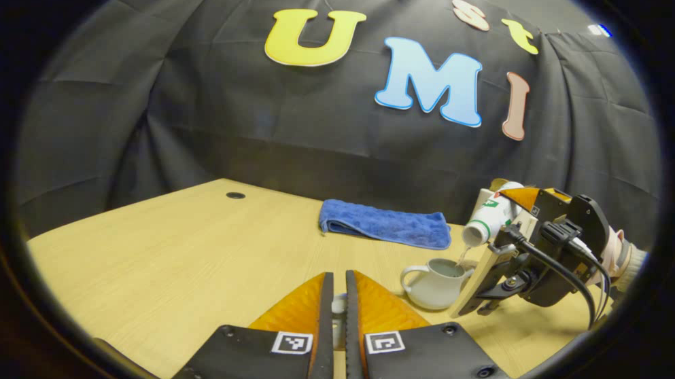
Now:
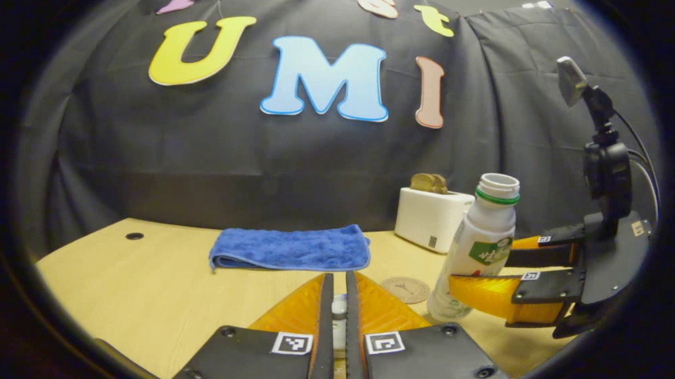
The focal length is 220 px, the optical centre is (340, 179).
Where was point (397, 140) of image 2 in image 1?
[485, 146]
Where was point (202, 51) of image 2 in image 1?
[318, 38]
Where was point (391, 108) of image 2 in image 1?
[484, 116]
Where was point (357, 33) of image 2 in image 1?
[456, 42]
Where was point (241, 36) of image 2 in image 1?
[355, 30]
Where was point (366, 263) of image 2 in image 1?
[447, 245]
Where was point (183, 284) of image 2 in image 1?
[296, 240]
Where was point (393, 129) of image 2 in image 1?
[483, 135]
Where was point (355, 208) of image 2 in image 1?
[440, 199]
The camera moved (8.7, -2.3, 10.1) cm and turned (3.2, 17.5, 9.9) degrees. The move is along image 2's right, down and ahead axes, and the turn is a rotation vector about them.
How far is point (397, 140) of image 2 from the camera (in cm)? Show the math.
In image 1: (485, 146)
Lens distortion: too large to triangulate
Depth by eye ≈ 71.1 cm
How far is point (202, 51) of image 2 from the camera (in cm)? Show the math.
In image 1: (318, 38)
Lens distortion: too large to triangulate
Depth by eye ≈ 48.0 cm
